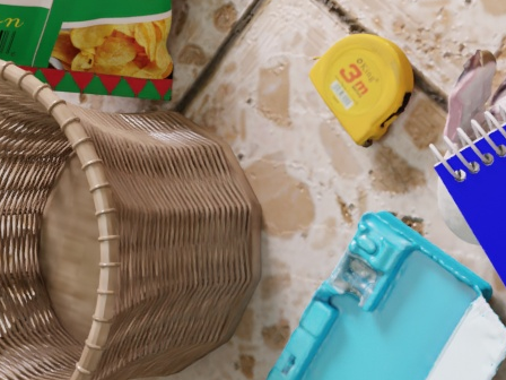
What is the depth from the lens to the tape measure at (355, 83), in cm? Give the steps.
Edge pixels: (333, 44), (392, 123)
Real span across the view: about 6.4 cm
Span in pixels = sqrt((392 - 333)^2 + (123 - 44)^2) = 99 px
Focal length: about 1040 px
Depth = focal length * real span / span in pixels = 1040 * 6.4 / 99 = 67.2 cm
